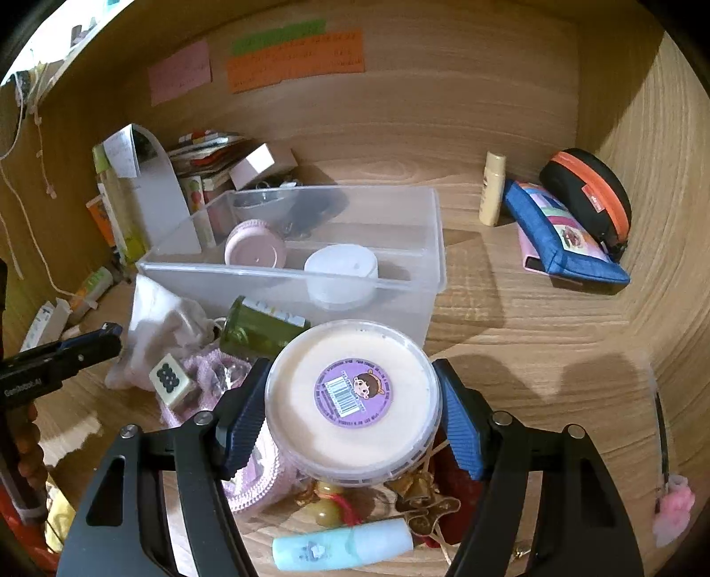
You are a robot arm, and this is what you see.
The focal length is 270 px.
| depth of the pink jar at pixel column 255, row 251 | 24.4 centimetres |
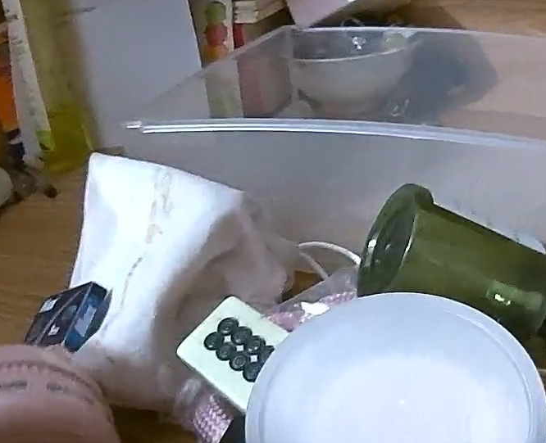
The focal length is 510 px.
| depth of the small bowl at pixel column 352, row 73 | 32.6 centimetres |
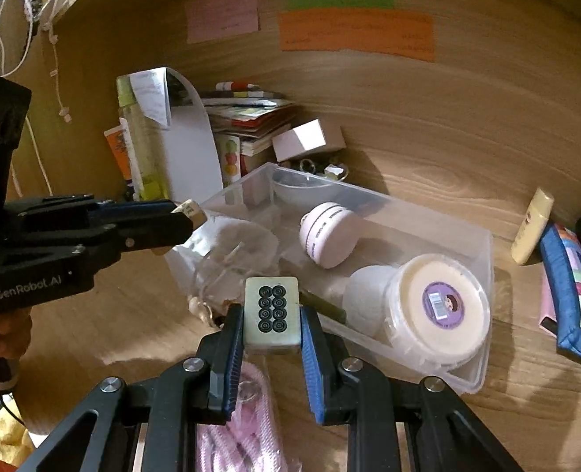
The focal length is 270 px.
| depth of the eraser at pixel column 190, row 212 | 15.6 centimetres |
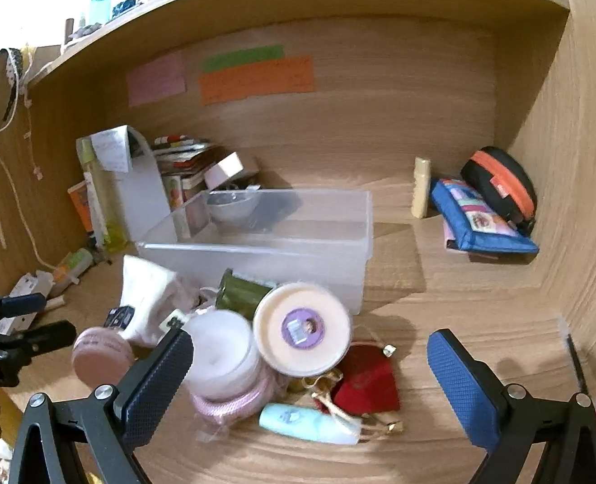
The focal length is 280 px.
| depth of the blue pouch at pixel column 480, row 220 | 29.4 centimetres |
